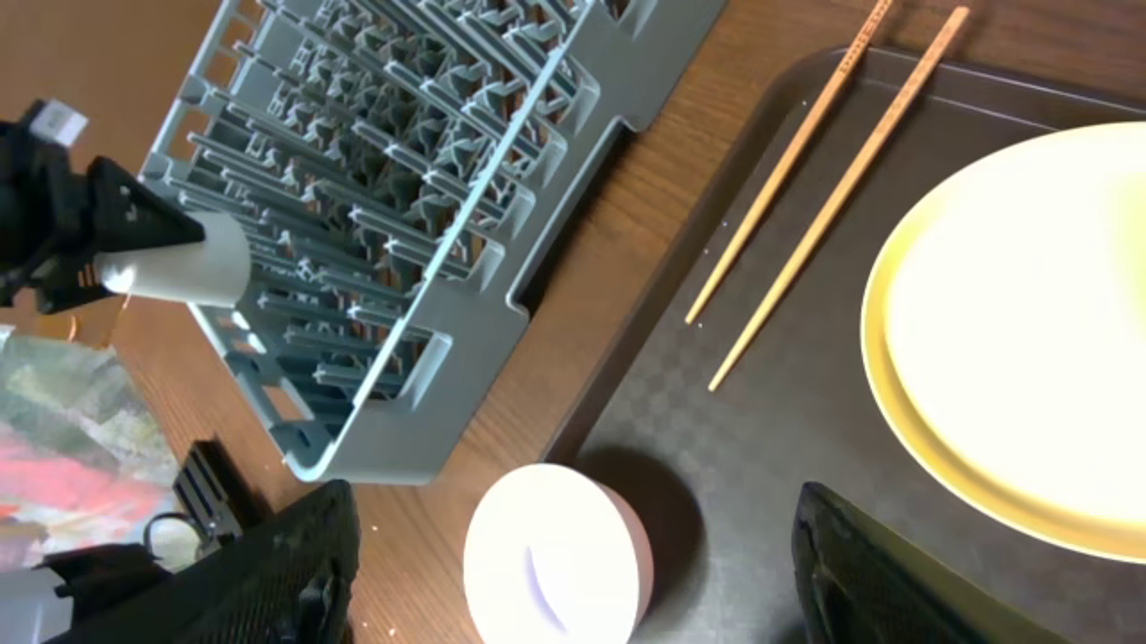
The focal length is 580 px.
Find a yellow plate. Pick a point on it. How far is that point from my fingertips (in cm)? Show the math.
Where the fingertips would meet: pixel (566, 532), depth ≈ 9.5 cm
Yellow plate: pixel (1005, 322), depth ≈ 27.5 cm
Forward = object depth - fingertip depth = 27.5 - 9.5 = 18.0 cm
Right of the fingertips ≈ 20.9 cm
Down from the fingertips ≈ -3.3 cm
Total distance = √(forward² + right² + down²) = √(18.0² + 20.9² + (-3.3)²) = 27.8 cm
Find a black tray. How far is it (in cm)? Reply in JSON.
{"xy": [706, 455], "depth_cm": 34.1}
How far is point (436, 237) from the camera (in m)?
0.489
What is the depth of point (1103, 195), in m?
0.261
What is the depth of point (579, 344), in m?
0.405
